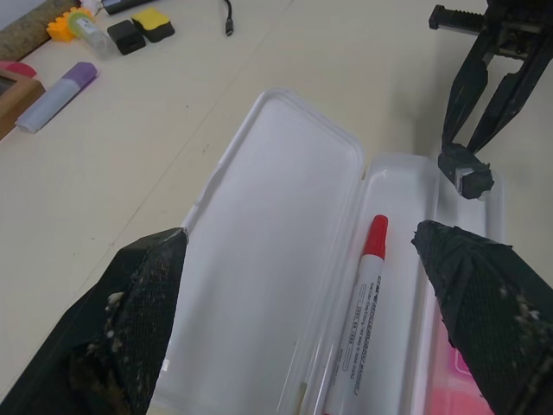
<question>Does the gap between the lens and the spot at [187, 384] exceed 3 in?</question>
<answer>yes</answer>
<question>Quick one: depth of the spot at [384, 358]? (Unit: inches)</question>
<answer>around 7.0 in</answer>
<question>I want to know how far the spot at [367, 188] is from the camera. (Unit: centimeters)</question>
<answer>around 24.3 cm</answer>
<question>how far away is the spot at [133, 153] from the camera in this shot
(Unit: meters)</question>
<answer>around 0.316 m</answer>
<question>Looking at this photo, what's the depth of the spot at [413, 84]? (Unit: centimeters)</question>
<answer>around 30.7 cm</answer>
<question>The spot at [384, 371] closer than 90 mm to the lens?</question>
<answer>no</answer>
